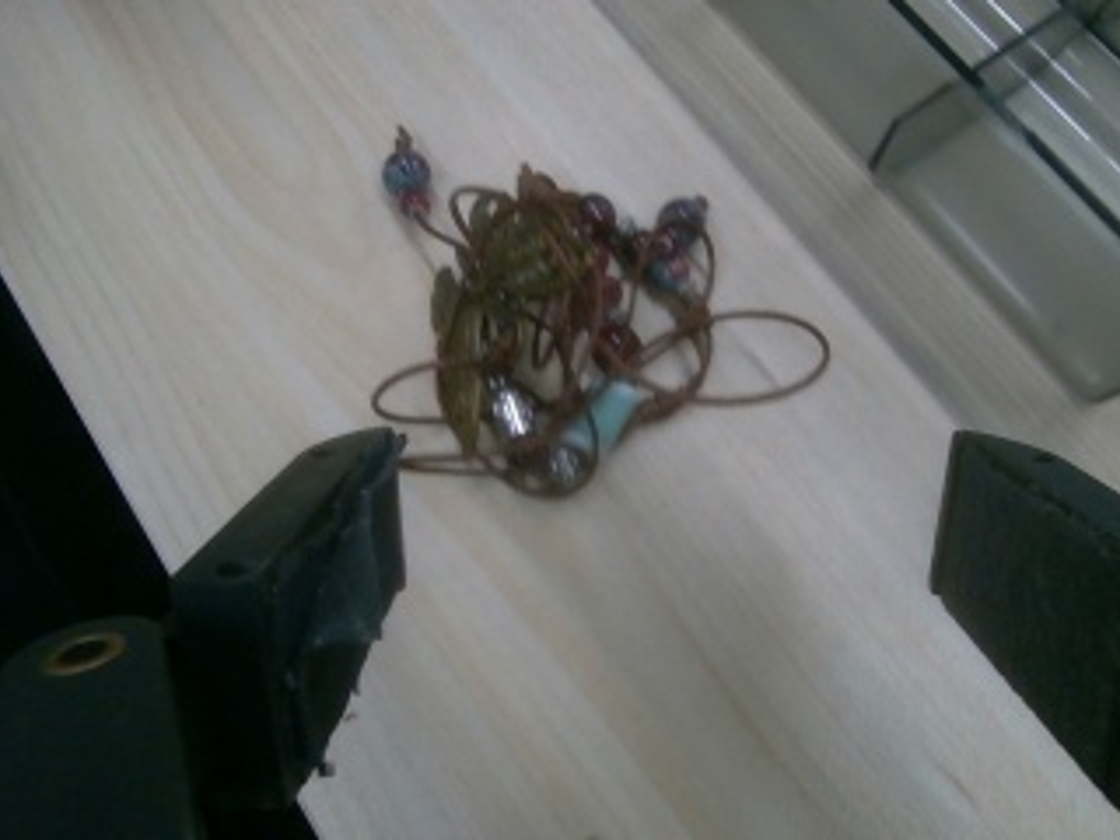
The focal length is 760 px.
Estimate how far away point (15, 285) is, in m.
0.157
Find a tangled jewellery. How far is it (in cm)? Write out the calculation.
Location: (565, 274)
Endpoints: (430, 304), (799, 388)
Size in the image = sqrt((799 - 430)^2 + (388 - 304)^2) = 378 px
Physical size: about 7.4 cm
Distance = focal length * physical size / size in the image = 760 * 7.4 / 378 = 14.9 cm
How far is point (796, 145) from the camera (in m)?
0.163
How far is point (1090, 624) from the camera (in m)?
0.072
